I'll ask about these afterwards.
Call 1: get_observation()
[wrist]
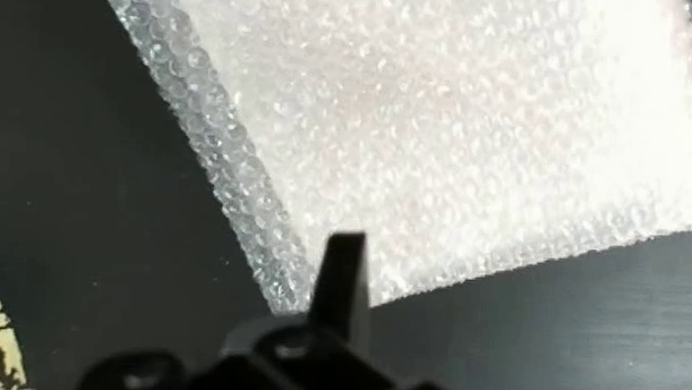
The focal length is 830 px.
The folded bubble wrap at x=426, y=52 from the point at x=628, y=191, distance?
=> 122 mm.
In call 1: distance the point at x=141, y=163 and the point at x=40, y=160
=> 57 mm.
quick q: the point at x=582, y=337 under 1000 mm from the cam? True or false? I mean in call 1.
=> True.
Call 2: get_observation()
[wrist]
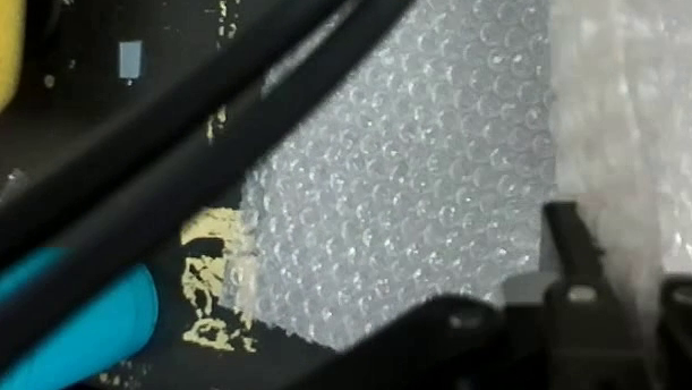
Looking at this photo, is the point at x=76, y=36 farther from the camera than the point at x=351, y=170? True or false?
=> True.
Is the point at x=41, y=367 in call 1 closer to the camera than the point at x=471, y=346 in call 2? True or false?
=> False.
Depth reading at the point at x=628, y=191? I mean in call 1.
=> 398 mm.
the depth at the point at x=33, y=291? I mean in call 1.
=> 519 mm.
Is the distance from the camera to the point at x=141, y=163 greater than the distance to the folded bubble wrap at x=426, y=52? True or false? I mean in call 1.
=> True.
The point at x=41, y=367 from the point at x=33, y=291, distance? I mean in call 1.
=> 53 mm.
